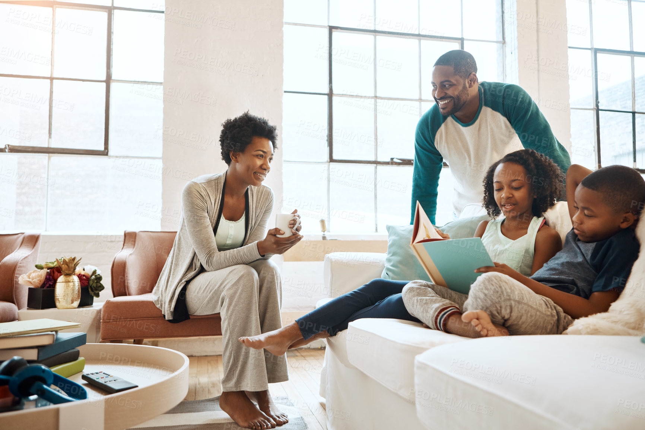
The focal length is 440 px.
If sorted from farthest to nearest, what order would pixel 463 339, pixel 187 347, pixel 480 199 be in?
pixel 187 347 > pixel 480 199 > pixel 463 339

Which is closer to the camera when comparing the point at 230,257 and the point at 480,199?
the point at 230,257

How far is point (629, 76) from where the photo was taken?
4.09m

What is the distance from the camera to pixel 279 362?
72.8 inches

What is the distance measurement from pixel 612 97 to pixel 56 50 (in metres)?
4.74

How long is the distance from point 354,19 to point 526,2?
1495 mm

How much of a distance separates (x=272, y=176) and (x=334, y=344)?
6.22ft

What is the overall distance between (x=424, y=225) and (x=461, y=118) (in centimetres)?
108

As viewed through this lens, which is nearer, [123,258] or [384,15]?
[123,258]

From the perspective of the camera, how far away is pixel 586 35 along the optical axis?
4.03 m

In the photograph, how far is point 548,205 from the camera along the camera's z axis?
5.16ft

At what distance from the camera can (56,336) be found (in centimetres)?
99

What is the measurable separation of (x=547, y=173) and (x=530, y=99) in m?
0.62

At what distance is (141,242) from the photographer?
2660 millimetres

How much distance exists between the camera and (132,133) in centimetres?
338

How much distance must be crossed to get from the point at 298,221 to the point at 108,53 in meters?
2.51

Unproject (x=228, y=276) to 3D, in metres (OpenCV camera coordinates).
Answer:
(-0.38, 0.25, 1.79)

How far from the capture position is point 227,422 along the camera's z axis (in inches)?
67.4

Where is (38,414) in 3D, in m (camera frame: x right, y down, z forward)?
(-0.45, 0.32, 0.70)

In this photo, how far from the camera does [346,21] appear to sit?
371cm

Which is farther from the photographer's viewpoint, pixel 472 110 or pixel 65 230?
pixel 65 230

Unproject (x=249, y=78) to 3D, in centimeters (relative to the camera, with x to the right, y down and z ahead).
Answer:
(-55, -102, 330)

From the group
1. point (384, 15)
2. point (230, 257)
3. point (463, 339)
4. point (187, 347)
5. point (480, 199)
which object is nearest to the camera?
point (463, 339)
